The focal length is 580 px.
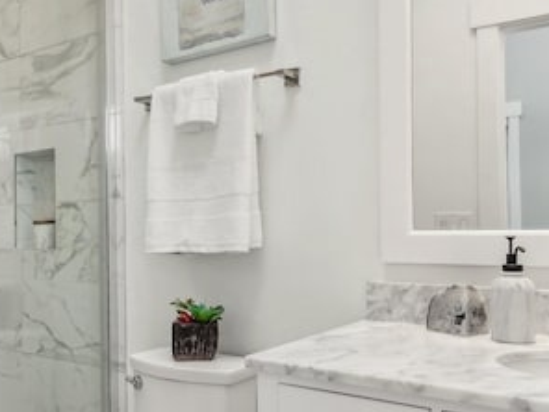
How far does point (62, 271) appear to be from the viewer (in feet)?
5.82

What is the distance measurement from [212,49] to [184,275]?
26.6 inches

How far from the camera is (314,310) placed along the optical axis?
1.53 meters

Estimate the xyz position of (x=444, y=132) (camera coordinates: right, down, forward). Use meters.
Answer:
(0.39, -0.17, 1.40)

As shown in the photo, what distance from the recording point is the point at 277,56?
1621 mm

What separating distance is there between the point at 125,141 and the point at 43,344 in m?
0.70

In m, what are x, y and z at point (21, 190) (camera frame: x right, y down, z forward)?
(-0.76, -0.04, 1.70)

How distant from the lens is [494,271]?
1317 mm

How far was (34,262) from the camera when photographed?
172cm

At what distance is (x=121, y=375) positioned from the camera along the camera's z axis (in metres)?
1.88

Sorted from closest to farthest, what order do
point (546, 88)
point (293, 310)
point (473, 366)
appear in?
point (473, 366) → point (546, 88) → point (293, 310)

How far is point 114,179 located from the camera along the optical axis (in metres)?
1.91

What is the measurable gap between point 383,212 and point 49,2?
3.98ft

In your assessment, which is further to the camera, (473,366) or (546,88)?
(546,88)

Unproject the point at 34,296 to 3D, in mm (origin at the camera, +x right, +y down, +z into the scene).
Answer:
(-731, 275, 1708)

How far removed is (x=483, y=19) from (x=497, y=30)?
43 mm

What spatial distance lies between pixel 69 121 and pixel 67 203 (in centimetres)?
26

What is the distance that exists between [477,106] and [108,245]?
1189 mm

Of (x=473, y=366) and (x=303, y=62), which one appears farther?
(x=303, y=62)

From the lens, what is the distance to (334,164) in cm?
152

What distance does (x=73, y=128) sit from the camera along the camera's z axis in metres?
1.83

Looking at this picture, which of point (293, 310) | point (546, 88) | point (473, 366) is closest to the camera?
point (473, 366)
